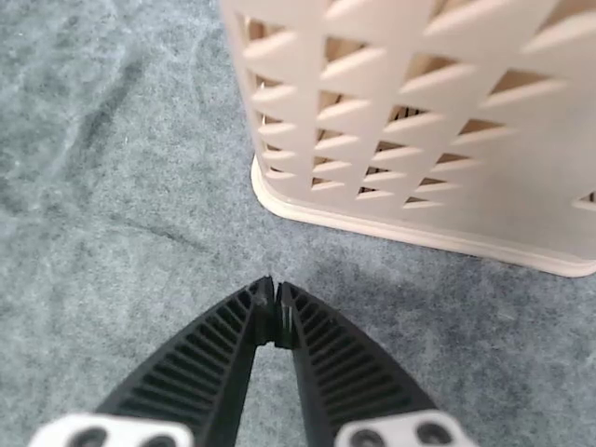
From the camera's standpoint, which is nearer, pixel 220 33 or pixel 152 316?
pixel 152 316

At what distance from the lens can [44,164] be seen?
0.170 m

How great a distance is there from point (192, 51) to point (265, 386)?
0.143 metres

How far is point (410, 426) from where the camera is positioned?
0.074 metres

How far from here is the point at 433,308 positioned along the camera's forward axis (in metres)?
0.155

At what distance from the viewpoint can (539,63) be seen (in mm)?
67

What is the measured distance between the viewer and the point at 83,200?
0.166m

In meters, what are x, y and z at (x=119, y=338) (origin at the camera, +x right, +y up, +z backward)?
(-0.062, -0.042, -0.151)

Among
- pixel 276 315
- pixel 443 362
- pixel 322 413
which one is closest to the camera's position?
pixel 322 413

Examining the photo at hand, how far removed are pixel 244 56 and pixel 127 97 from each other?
117mm

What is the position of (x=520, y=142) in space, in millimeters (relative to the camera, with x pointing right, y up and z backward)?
(47, 16, -88)

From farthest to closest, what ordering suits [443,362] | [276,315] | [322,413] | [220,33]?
[220,33]
[443,362]
[276,315]
[322,413]

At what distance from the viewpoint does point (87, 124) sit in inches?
6.93

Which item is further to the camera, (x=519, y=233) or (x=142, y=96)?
(x=142, y=96)

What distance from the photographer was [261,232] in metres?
0.163

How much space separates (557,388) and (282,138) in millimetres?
129

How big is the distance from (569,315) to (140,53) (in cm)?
20.2

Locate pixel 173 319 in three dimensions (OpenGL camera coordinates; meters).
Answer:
(-0.043, -0.036, -0.153)

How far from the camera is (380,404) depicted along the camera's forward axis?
0.082m

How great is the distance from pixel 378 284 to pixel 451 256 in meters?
0.030

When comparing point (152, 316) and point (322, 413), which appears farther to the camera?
point (152, 316)

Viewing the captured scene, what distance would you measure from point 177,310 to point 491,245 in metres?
0.117

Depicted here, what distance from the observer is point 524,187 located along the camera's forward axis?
0.107 metres
